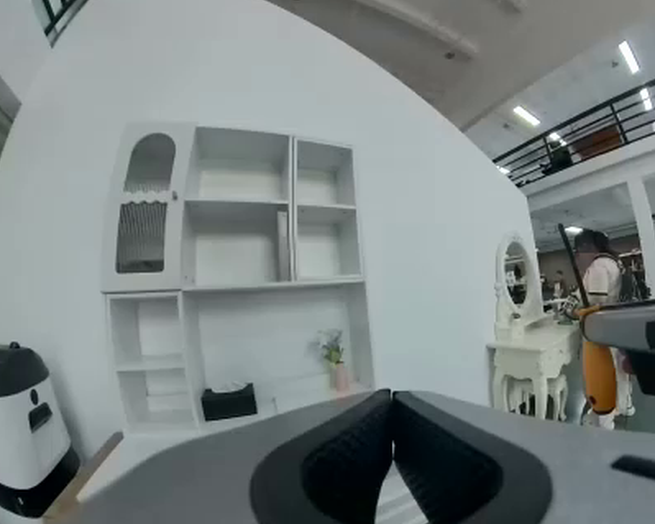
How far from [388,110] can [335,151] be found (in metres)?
0.725

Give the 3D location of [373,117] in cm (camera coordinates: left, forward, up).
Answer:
(-26.1, 145.8, 93.4)

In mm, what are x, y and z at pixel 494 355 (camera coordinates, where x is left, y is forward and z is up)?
(-1170, 1434, -679)

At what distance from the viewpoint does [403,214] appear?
1.396 metres

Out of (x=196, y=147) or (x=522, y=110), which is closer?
(x=196, y=147)

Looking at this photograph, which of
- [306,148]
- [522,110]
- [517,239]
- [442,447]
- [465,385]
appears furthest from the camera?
[522,110]

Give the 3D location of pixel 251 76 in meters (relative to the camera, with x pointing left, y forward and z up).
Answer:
(0.467, 1.242, 1.034)

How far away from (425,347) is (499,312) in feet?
2.610

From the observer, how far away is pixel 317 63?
140.1cm

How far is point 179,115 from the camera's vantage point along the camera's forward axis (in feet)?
3.592

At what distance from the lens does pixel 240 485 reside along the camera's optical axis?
0.043 meters

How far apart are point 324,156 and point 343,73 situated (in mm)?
807

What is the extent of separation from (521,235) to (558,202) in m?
2.717

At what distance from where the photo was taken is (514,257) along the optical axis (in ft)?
5.787

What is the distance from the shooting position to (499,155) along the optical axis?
13.455 ft

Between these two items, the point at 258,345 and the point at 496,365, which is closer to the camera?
the point at 258,345

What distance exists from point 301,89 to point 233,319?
1.294m

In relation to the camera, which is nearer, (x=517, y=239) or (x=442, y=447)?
(x=442, y=447)

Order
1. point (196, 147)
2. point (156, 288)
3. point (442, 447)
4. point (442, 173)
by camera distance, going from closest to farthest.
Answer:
1. point (442, 447)
2. point (156, 288)
3. point (196, 147)
4. point (442, 173)

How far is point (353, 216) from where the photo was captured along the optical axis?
1.094m

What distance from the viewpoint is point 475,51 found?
123.95 inches

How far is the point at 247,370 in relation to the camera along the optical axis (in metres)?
1.061

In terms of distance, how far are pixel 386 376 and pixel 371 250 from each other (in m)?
0.679
